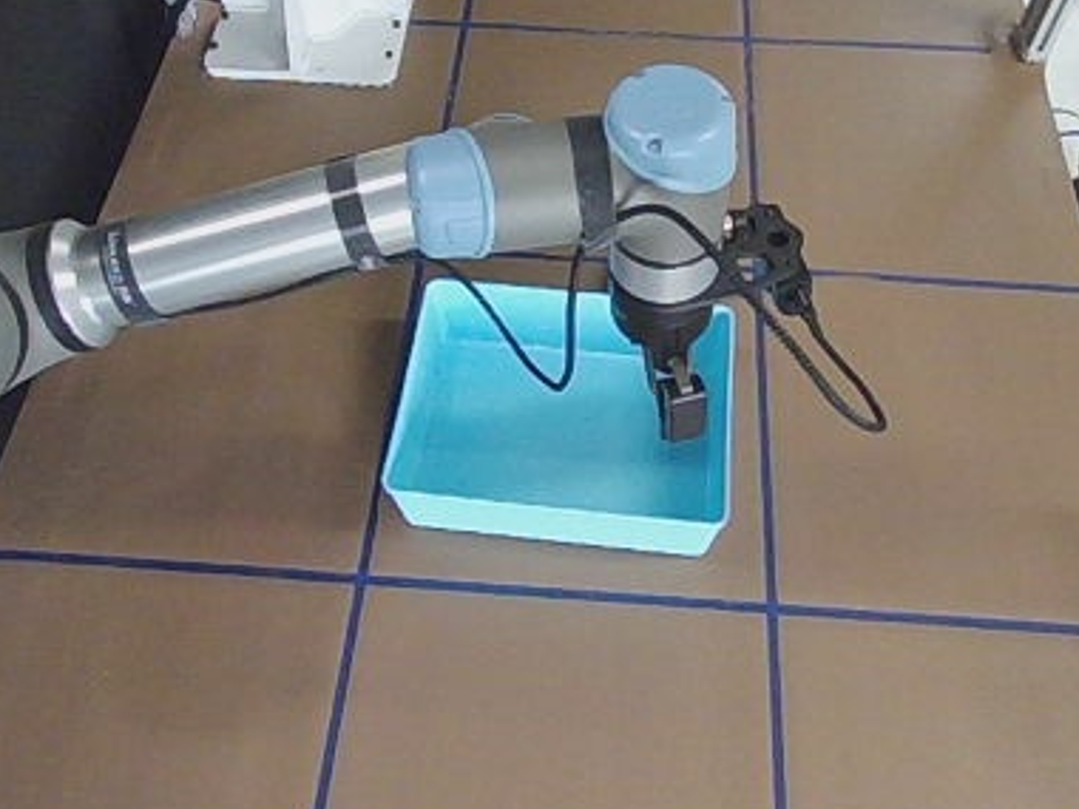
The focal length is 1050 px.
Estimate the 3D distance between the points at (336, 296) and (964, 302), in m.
0.728
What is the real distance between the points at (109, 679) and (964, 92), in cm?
122.5
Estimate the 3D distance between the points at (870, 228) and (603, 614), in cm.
57.8
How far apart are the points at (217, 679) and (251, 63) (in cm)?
80.6
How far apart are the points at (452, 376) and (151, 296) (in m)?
0.449
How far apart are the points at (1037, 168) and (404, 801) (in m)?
1.037
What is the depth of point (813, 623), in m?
0.998
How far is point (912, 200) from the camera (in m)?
1.301
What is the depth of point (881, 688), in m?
0.965
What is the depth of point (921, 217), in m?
1.287
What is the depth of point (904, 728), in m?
0.946
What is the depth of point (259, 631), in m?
0.996
